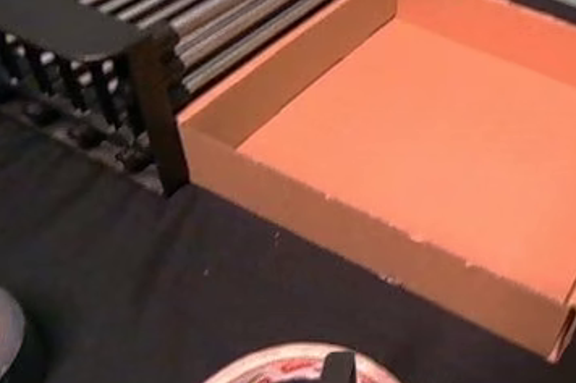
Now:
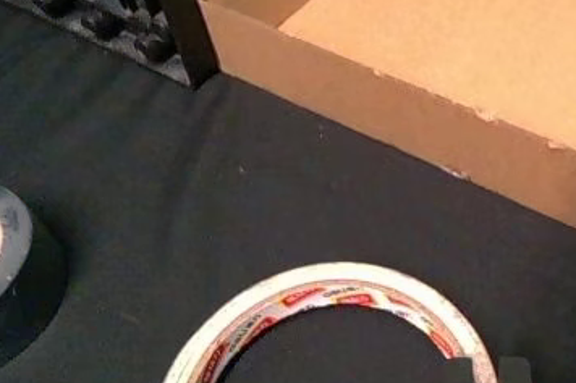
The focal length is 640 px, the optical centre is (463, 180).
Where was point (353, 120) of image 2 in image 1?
[305, 231]
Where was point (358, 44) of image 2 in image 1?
[311, 162]
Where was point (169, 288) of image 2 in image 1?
[138, 378]
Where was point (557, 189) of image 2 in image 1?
[472, 299]
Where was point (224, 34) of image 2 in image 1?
[197, 154]
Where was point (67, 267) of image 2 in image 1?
[46, 357]
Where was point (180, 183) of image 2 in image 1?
[151, 283]
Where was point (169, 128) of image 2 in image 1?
[142, 232]
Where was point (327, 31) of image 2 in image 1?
[285, 149]
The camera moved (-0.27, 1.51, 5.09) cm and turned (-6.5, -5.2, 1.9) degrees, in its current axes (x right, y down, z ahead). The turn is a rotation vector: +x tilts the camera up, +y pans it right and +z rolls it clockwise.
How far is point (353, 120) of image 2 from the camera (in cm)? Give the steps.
In image 1: (305, 231)
Lens distortion: small
Corrected for the turn = (305, 231) rotated by (6.5, 5.2, -1.9) degrees = (366, 162)
Disparity in y = 162 - 120 = 42 px
Pixels from centre = 162 - 180 = -18 px
Depth = (focal length * move down - pixels from centre * move ahead) / disparity = (640 * 1.51 - (-18) * 5.09) / 42 = (966.4 - (-91.62)) / 42 = 1058.02 / 42 = 25.2 cm
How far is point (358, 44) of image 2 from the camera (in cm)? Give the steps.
In image 1: (311, 162)
Lens distortion: small
Corrected for the turn = (311, 162) rotated by (6.5, 5.2, -1.9) degrees = (368, 94)
Disparity in y = 94 - 44 = 50 px
Pixels from centre = 94 - 180 = -86 px
Depth = (focal length * move down - pixels from centre * move ahead) / disparity = (640 * 1.51 - (-86) * 5.09) / 50 = (966.4 - (-437.74)) / 50 = 1404.14 / 50 = 28.1 cm
